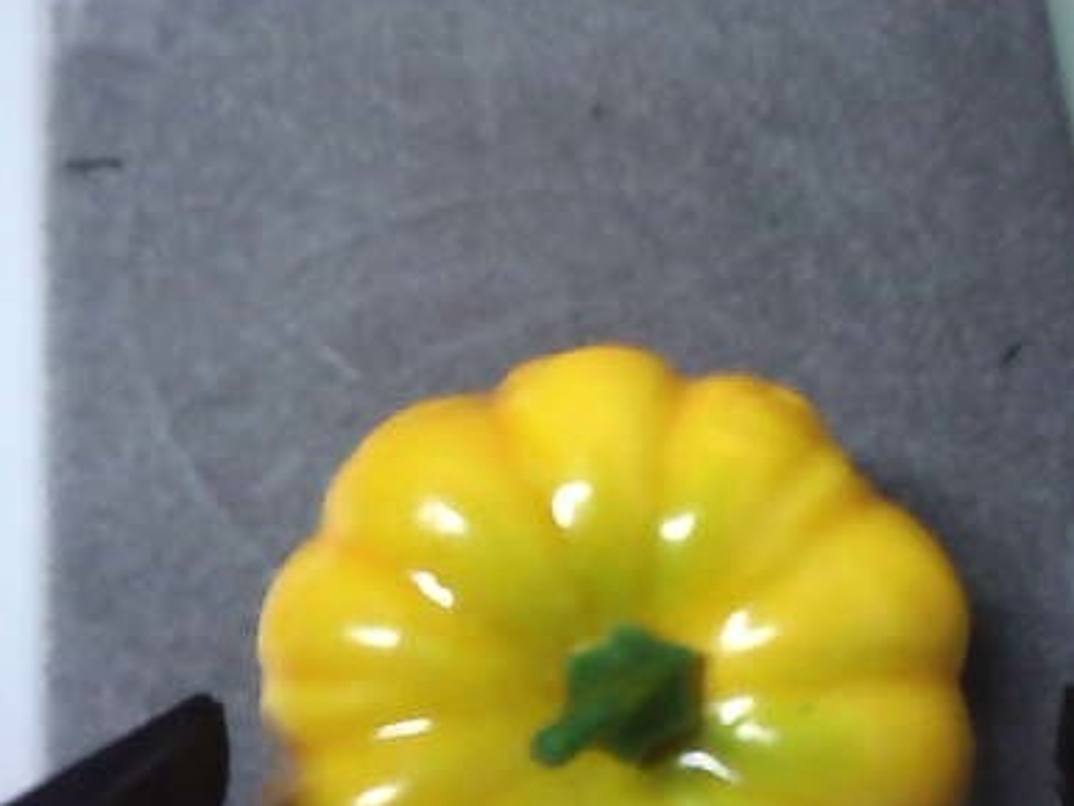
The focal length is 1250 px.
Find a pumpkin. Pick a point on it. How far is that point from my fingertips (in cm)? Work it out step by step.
Where the fingertips would meet: pixel (651, 733), depth ≈ 12.3 cm
Pumpkin: pixel (620, 718), depth ≈ 11.8 cm
Forward = object depth − fingertip depth = 11.8 − 12.3 = -0.5 cm
Right of the fingertips ≈ -0.3 cm
Down from the fingertips ≈ -0.3 cm
Distance = √(forward² + right² + down²) = √((-0.5)² + (-0.3)² + (-0.3)²) = 0.7 cm
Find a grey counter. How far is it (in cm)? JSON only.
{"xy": [567, 101], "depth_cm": 19.9}
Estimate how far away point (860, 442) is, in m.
0.18
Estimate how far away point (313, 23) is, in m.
0.20
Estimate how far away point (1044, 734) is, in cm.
17.3
